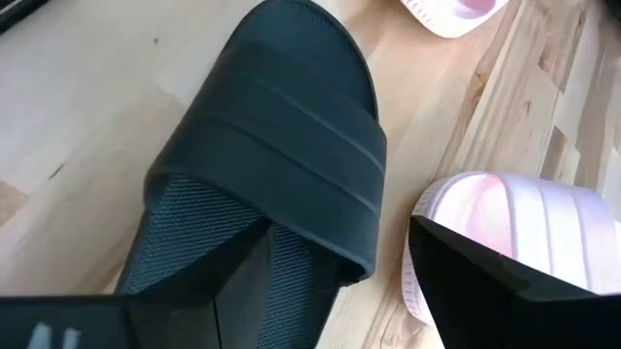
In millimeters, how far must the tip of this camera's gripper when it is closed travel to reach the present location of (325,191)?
18

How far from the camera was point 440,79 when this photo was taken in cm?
23.7

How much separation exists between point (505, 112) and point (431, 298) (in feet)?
0.761

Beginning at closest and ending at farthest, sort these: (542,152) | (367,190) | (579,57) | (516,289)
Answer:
1. (516,289)
2. (367,190)
3. (542,152)
4. (579,57)

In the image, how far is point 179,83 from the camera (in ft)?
0.514

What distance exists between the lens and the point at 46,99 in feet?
0.434

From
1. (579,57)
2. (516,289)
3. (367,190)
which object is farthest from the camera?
(579,57)

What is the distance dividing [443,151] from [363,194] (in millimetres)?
124

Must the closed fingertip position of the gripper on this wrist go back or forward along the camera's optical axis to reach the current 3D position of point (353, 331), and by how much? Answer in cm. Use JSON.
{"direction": "forward", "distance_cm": 6.7}

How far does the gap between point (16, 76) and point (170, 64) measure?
2.35 inches

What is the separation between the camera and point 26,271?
0.400 ft

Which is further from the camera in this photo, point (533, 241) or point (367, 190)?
point (533, 241)

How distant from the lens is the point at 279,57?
124 millimetres

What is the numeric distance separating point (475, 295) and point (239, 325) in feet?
0.174

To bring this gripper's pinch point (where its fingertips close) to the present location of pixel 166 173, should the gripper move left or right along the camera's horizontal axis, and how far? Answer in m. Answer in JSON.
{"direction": "left", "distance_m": 0.060}

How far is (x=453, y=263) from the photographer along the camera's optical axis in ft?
0.255

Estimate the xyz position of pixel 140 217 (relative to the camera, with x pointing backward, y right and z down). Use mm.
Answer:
(-141, -80, 19)

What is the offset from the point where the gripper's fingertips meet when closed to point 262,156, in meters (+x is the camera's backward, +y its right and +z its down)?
(-0.001, -0.030, -0.025)

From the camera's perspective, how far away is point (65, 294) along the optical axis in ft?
0.412

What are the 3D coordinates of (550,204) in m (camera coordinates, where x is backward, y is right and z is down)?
(-0.186, 0.140, 0.017)

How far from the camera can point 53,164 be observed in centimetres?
13.0

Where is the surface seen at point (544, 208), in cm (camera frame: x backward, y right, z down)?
(-18.4, 13.5, 2.0)

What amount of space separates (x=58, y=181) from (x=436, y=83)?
0.234 metres

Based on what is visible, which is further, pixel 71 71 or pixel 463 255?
pixel 71 71

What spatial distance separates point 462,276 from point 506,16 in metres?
0.306

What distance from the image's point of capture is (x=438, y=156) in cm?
22.3

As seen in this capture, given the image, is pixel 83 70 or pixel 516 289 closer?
pixel 516 289
